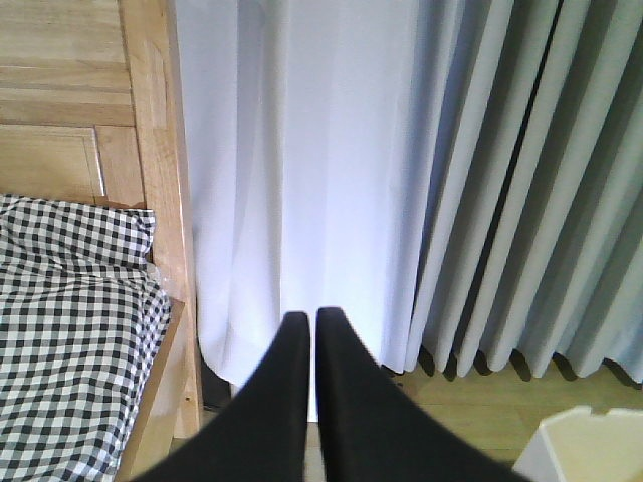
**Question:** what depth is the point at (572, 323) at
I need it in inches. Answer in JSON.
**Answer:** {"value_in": 52.6}

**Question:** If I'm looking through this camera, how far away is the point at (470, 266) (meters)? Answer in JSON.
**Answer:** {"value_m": 1.173}

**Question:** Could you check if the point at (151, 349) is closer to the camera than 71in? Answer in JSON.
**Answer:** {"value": true}

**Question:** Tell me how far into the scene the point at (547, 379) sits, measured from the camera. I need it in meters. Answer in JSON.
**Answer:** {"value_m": 1.385}

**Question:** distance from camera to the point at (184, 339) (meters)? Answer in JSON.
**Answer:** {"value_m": 0.960}

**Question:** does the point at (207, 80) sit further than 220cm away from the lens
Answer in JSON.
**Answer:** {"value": false}

